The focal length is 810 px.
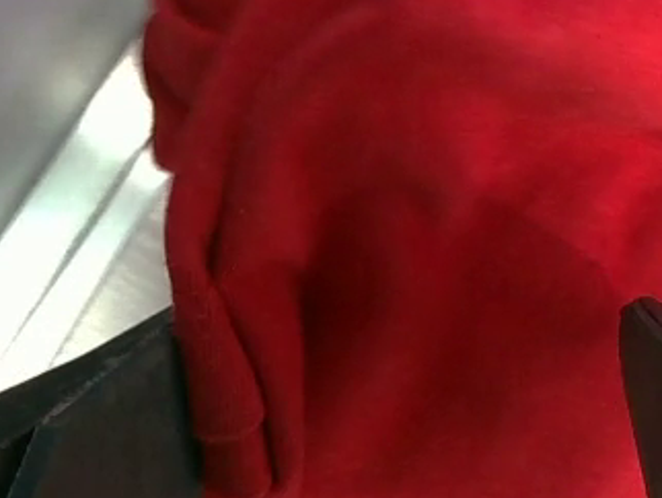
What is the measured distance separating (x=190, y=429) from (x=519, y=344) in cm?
6.1

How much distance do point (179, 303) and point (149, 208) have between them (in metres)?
0.054

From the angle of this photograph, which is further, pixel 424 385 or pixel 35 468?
pixel 424 385

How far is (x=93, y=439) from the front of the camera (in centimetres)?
9.9

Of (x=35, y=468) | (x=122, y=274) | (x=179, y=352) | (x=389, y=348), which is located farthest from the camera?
(x=122, y=274)

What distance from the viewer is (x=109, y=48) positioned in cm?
19.2

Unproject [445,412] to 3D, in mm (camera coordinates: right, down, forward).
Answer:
(22, 31, 153)

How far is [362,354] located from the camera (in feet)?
0.487

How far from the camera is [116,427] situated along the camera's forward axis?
0.105m

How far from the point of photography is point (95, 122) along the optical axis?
188 millimetres

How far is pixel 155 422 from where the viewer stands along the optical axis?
11.7 cm

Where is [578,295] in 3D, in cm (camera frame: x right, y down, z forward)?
(4.7, 0.9, 14.8)

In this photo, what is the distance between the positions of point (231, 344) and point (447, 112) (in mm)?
52

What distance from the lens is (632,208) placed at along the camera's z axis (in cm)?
14.4

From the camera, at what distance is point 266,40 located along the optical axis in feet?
0.443

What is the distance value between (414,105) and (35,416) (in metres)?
0.074

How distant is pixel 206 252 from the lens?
135 mm

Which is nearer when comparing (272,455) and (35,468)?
(35,468)

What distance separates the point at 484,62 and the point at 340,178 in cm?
3.1

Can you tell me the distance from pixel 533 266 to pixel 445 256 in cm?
1.7

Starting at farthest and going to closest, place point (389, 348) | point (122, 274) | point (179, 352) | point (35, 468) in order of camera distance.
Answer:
point (122, 274) → point (389, 348) → point (179, 352) → point (35, 468)

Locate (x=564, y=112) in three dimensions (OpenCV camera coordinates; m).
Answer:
(0.041, -0.024, 0.136)
